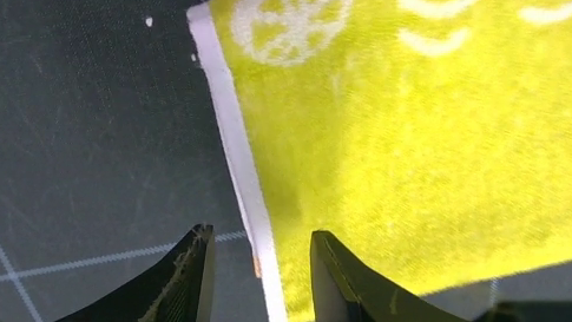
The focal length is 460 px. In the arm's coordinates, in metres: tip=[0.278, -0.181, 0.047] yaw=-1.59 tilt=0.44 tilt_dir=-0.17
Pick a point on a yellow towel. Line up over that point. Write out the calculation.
Yellow towel: at (429, 94)
Spot straight below the gripper: (261, 232)
Offset right in the picture ≈ 0.056 m
Offset up in the picture ≈ 0.042 m
Picture right, in the arm's axes = (cos(yaw), sin(yaw)) = (cos(-1.59), sin(-1.59)) = (-0.019, -1.000)
Picture up, in the arm's axes = (-sin(yaw), cos(yaw)) = (1.000, -0.019)
Move = offset right × picture right + offset up × picture up = 0.056 × (-0.019, -1.000) + 0.042 × (1.000, -0.019) = (0.041, -0.057) m
New position = tip + move = (0.278, -0.181) + (0.041, -0.057) = (0.319, -0.238) m
Distance to move = √(0.041² + (-0.057)²) = 0.070 m
Lined up before the move (within 0.02 m)? 0.070 ≥ 0.02, so no
